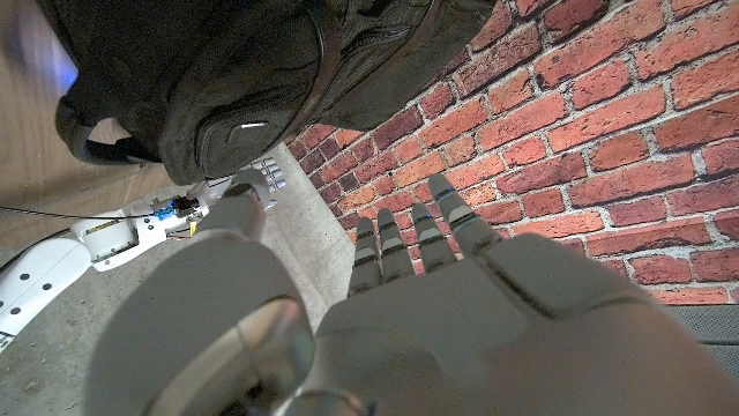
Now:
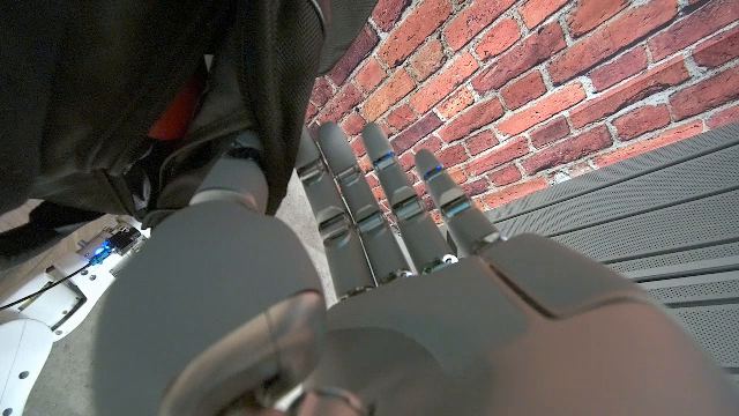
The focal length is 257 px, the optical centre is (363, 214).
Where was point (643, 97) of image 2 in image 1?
[663, 246]
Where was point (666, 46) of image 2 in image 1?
[685, 205]
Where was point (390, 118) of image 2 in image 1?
[417, 189]
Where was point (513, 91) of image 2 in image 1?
[533, 201]
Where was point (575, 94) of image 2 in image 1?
[592, 221]
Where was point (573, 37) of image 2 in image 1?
[593, 170]
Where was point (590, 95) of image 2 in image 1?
[608, 227]
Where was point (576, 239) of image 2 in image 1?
hidden
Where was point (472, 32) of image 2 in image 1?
[502, 140]
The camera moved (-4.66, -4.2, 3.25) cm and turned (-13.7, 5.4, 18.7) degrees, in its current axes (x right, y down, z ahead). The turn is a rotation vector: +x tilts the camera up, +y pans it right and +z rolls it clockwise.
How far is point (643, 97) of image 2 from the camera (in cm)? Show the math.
Same point in image 1: (663, 246)
Lens distortion: small, but non-square pixels can throw off triangulation
Estimated depth ≈ 55.1 cm
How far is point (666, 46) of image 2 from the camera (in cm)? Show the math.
Same point in image 1: (685, 205)
Lens distortion: small, but non-square pixels can throw off triangulation
Estimated depth ≈ 48.8 cm
